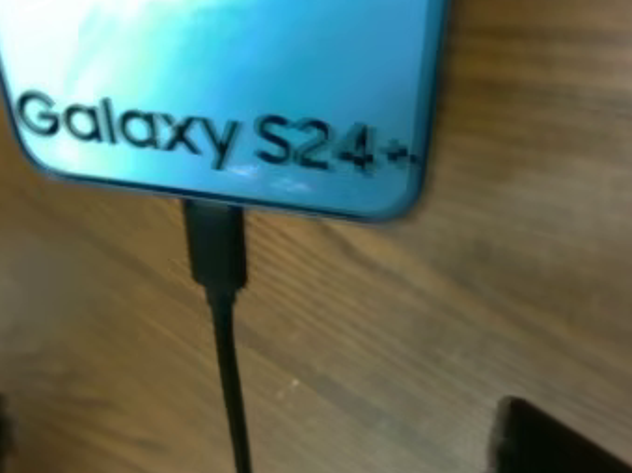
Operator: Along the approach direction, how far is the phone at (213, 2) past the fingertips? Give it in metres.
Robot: I'd say 0.016 m.
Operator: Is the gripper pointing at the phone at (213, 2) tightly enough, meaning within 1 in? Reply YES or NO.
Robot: NO
